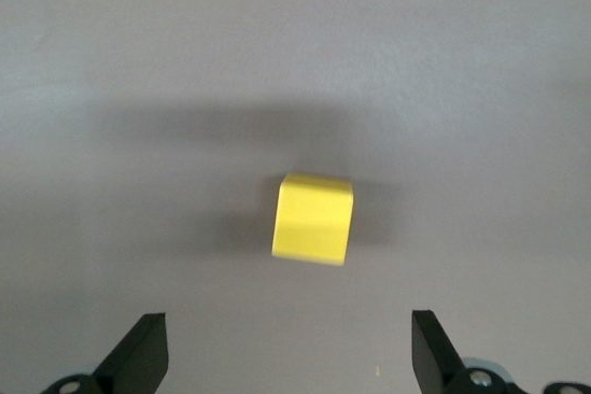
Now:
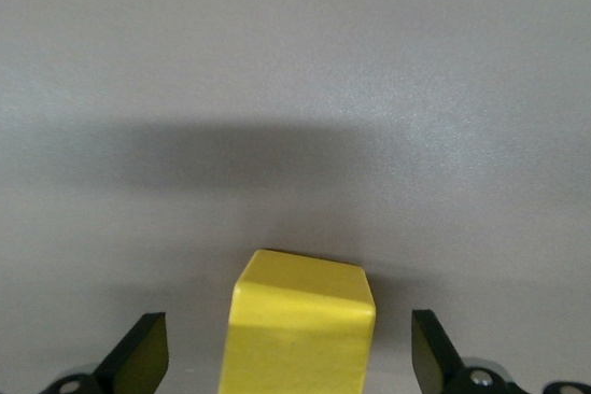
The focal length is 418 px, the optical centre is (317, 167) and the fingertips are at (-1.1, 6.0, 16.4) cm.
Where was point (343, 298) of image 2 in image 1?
[338, 193]
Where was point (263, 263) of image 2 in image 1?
[294, 176]
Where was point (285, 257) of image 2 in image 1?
[305, 174]
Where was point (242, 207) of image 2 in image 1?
[271, 152]
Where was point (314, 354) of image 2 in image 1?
[322, 221]
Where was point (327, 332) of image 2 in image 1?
[329, 209]
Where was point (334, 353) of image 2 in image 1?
[332, 220]
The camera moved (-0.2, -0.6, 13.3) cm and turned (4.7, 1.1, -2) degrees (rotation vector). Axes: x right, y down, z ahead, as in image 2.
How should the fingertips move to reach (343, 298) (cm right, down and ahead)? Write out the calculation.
Same point in image 1: (338, 193)
Lens distortion: small
Corrected for the turn = (338, 193) rotated by (-4.7, -1.1, 2) degrees = (329, 228)
Parallax in y = 228 - 298 = -70 px
Pixels from centre = 228 - 167 = 61 px
Depth = (focal length * move down - pixels from centre * move ahead) / parallax = (418 * (-0.6) - 61 * 13.3) / (-70) = (-250.8 - 811.3) / (-70) = -1062.1 / (-70) = 15.2 cm
Right of the camera = (x - centre x) * depth / focal length = (343 - 317) * 15.2 / 418 = 0.9 cm
Down from the camera = (y - centre y) * depth / focal length = (298 - 167) * 15.2 / 418 = 4.8 cm
From the fingertips = (right, down, depth) - fingertips = (0.9, 4.8, 15.2) - (-1.1, 6.0, 16.4) = (2.0, -1.2, -1.2) cm
Is that point where the fingertips would close? maybe
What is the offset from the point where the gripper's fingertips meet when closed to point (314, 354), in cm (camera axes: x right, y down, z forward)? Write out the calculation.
Same point in image 1: (322, 221)
Lens distortion: small
Corrected for the turn = (322, 221) rotated by (-4.7, -1.1, 2) degrees = (311, 256)
Parallax in y = 256 - 354 = -98 px
Pixels from centre = 256 - 167 = 89 px
Depth = (focal length * move down - pixels from centre * move ahead) / parallax = (418 * (-0.6) - 89 * 13.3) / (-98) = (-250.8 - 1183.7) / (-98) = -1434.5 / (-98) = 14.6 cm
Right of the camera = (x - centre x) * depth / focal length = (314 - 317) * 14.6 / 418 = -0.1 cm
Down from the camera = (y - centre y) * depth / focal length = (354 - 167) * 14.6 / 418 = 6.5 cm
From the fingertips = (right, down, depth) - fingertips = (-0.1, 6.5, 14.6) - (-1.1, 6.0, 16.4) = (1.0, 0.5, -1.8) cm
Is that point where the fingertips would close? yes
